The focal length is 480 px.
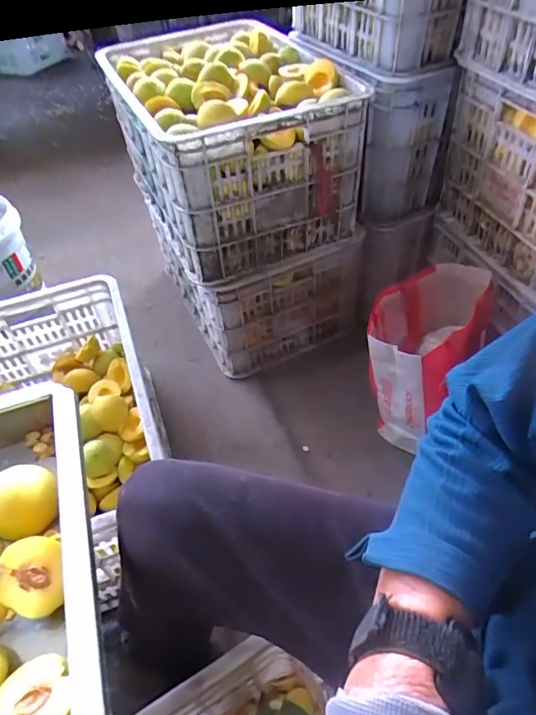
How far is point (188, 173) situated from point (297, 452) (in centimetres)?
55.0

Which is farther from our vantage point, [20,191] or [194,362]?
[20,191]

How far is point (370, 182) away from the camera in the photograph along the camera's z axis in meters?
0.949

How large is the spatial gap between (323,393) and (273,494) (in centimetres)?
66.7

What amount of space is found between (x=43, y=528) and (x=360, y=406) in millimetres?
712

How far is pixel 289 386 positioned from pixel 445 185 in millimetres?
513

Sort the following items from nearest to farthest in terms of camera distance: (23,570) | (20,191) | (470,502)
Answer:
1. (470,502)
2. (23,570)
3. (20,191)

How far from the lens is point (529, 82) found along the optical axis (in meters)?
0.650

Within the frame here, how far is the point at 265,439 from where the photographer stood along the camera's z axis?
982 millimetres

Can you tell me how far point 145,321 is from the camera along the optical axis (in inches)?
47.57

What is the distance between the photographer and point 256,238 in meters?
0.856

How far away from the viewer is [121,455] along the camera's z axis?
2.825 ft

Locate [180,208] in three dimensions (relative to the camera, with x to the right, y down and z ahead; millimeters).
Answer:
(-146, -249, 800)

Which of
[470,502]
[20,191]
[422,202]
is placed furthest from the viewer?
[20,191]

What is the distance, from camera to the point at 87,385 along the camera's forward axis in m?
0.953

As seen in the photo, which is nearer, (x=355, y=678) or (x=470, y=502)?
(x=355, y=678)

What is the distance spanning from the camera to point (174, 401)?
1061 mm

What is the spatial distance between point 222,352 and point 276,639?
739mm

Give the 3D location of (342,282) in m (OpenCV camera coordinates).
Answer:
(0.161, -0.163, 1.038)

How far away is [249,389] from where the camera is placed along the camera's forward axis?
1.071 metres

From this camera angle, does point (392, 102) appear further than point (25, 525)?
Yes

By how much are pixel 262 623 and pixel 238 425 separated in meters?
0.647

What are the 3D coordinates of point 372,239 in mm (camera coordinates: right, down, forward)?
(219, -247, 1005)
